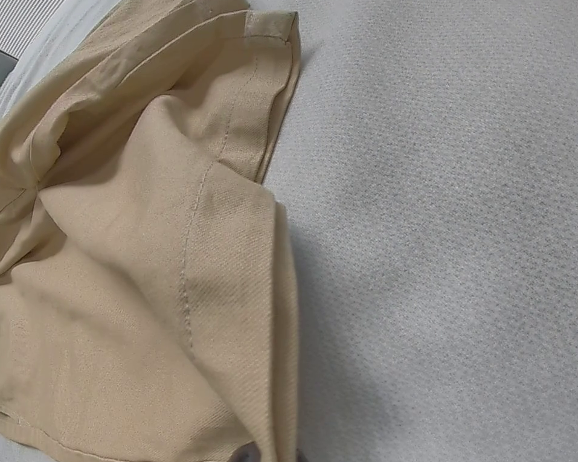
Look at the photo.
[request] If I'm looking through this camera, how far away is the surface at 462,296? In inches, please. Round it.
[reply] The surface at 462,296 sits about 3 inches away.
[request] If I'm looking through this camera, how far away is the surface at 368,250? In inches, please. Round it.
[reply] The surface at 368,250 sits about 3 inches away.
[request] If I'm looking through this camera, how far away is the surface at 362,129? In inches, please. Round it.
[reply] The surface at 362,129 sits about 4 inches away.
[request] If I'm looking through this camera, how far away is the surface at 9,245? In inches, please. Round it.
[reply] The surface at 9,245 sits about 8 inches away.
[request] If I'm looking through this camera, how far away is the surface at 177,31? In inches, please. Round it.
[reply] The surface at 177,31 sits about 5 inches away.
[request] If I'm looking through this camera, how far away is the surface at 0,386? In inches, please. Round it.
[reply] The surface at 0,386 sits about 7 inches away.
